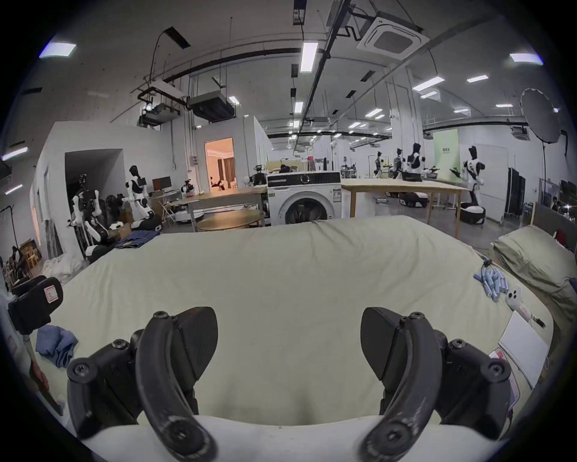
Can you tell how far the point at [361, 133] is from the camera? 677cm.
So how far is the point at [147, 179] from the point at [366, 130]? 931cm.
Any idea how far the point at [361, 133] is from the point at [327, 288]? 861cm.
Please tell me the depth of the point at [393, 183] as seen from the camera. 135cm.
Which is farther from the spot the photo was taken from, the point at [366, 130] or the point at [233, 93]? The point at [366, 130].
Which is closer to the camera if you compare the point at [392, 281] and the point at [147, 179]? The point at [392, 281].
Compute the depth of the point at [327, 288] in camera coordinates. 41cm.
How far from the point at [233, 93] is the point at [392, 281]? 912cm.
